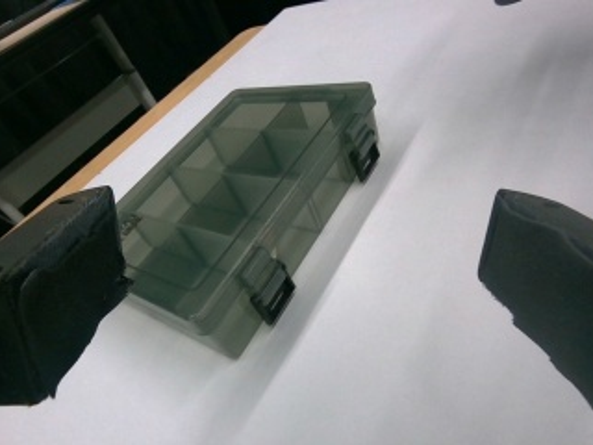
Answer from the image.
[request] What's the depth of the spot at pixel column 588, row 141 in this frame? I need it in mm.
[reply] Roughly 240mm.
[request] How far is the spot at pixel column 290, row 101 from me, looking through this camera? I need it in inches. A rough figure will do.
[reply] Approximately 12in.
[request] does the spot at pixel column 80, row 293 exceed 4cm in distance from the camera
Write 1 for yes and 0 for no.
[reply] 1
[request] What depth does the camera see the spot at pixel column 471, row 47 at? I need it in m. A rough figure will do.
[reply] Roughly 0.36m from the viewpoint.
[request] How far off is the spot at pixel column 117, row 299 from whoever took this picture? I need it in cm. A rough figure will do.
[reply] I'd say 9cm.
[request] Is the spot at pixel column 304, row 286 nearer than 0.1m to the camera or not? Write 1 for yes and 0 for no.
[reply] 0
